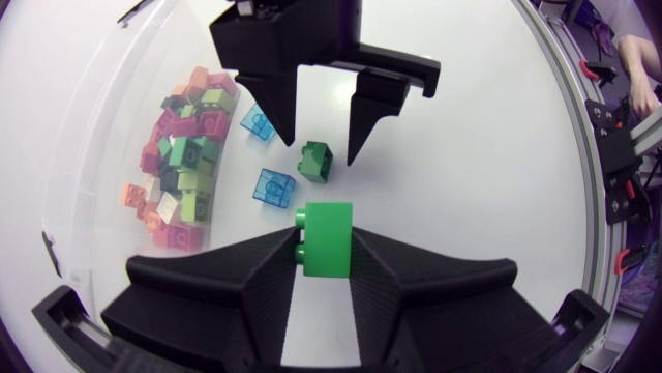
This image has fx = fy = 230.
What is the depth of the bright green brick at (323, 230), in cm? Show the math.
True size: about 3.3 cm
Edge pixels: (323, 201), (323, 277)
Apparent size = 277 - 201 = 76 px
Depth = focal length * true size / apparent size = 230 * 3.3 / 76 = 10.0 cm
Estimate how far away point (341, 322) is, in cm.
19.0
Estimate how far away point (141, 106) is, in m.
0.140
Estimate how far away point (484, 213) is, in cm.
18.6
